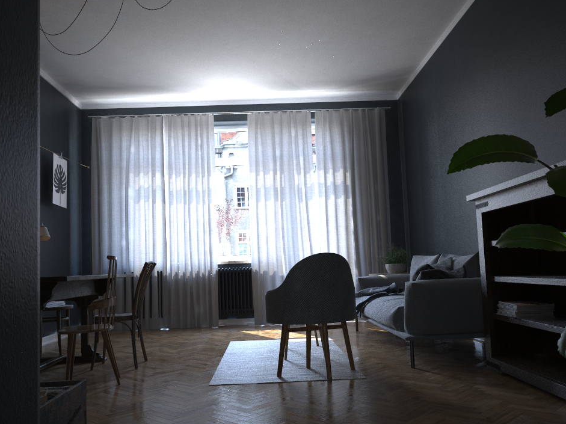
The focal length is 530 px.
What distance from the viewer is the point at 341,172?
703 cm

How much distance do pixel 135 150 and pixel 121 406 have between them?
15.1ft

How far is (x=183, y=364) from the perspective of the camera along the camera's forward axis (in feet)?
13.6

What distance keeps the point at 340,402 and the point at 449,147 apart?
10.9 ft

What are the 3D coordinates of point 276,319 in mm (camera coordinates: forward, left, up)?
(3503, 40, -710)

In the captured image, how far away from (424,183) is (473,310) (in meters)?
2.79

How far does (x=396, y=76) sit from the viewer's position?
655 centimetres

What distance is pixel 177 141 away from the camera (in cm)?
697

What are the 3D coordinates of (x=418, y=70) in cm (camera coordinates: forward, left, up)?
(631, -159, 166)

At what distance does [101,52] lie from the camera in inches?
217

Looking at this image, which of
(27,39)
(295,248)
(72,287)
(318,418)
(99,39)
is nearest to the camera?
(27,39)

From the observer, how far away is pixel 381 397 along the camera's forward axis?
2.88 metres

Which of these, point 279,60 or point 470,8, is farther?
point 279,60

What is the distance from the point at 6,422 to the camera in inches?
49.7

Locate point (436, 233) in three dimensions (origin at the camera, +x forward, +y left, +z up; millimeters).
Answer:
(5828, -1682, -231)

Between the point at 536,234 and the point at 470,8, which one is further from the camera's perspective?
the point at 470,8

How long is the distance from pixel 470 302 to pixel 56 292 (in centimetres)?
281

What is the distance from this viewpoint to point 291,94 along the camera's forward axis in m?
7.10

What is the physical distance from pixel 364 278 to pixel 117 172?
3.48 metres

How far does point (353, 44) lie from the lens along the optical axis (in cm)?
557

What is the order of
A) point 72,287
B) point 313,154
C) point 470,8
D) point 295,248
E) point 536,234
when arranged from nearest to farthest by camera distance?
1. point 536,234
2. point 72,287
3. point 470,8
4. point 295,248
5. point 313,154

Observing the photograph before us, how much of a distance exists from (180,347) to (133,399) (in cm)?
200

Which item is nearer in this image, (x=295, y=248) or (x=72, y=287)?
(x=72, y=287)
